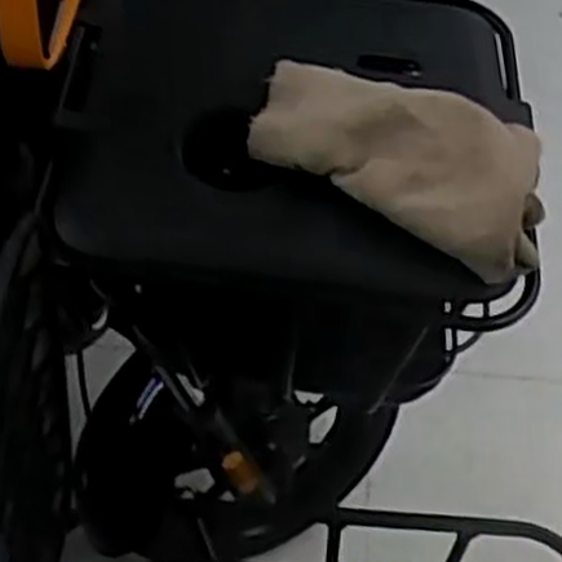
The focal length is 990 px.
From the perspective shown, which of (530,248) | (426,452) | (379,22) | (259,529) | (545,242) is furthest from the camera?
(545,242)

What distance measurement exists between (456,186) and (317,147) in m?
0.087

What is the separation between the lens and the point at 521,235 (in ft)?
1.904

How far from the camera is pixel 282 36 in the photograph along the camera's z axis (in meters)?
0.794

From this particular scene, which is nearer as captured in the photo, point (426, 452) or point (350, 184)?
point (350, 184)

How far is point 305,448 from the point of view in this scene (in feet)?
3.723

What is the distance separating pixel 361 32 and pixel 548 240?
2.413 ft

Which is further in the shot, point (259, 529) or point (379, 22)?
point (259, 529)

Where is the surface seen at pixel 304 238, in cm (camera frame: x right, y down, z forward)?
(1.4, -2.6, 60.6)

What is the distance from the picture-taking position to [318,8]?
76.7cm

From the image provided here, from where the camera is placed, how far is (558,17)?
61.53 inches

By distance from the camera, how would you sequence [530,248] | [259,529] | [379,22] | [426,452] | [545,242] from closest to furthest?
[530,248], [379,22], [259,529], [426,452], [545,242]

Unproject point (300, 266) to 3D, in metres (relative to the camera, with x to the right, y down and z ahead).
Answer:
(0.012, -0.009, 0.602)

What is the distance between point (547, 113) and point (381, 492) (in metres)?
0.640

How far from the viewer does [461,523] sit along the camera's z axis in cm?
58.1

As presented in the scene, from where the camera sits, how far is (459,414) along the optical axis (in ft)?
4.157

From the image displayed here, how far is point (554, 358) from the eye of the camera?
1.337 metres

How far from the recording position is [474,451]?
1274 millimetres

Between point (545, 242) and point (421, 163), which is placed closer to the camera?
point (421, 163)

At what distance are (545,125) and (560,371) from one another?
15.38 inches

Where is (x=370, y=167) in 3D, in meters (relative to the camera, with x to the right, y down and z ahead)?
(0.055, -0.070, 0.607)

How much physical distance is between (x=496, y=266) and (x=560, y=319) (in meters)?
0.827

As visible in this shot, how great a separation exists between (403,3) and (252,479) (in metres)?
0.476
